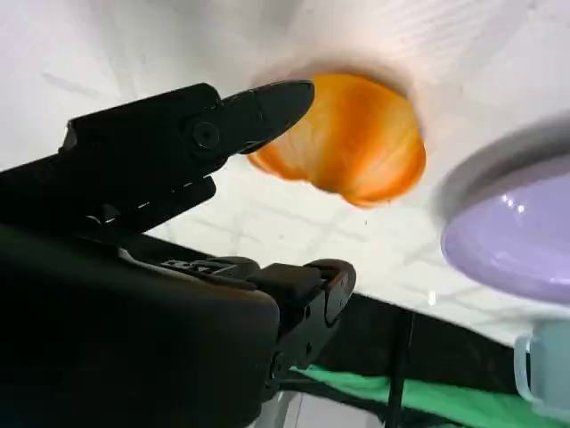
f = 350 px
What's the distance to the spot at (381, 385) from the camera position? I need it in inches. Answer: Approx. 28.2 inches
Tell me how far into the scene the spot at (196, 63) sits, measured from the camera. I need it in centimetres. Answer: Approx. 19.2 centimetres
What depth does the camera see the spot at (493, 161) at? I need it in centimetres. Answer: Approx. 20.0 centimetres
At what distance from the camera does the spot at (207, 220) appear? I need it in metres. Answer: Approx. 0.397 metres
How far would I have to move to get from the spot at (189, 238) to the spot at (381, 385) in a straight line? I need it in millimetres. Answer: Approx. 518 millimetres
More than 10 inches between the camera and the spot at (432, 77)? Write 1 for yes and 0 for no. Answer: 0
